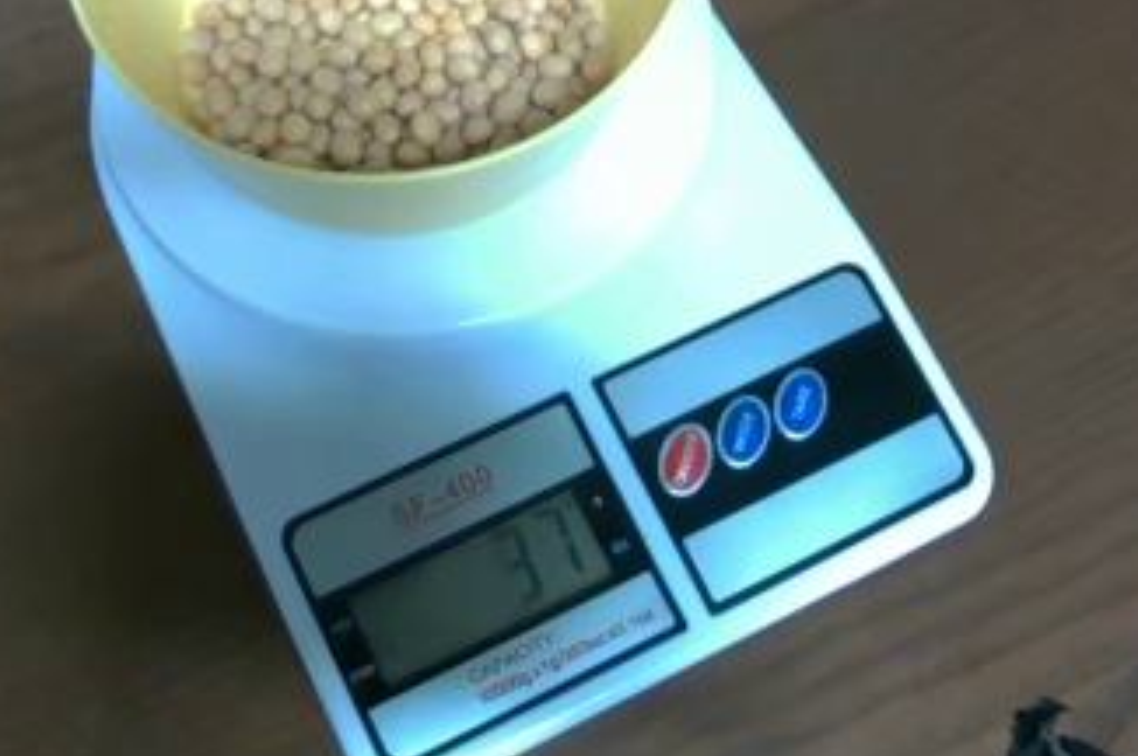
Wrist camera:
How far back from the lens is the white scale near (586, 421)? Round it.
24cm

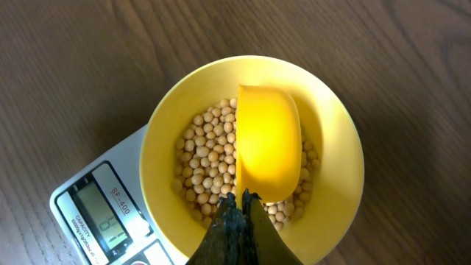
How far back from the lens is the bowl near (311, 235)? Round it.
13cm

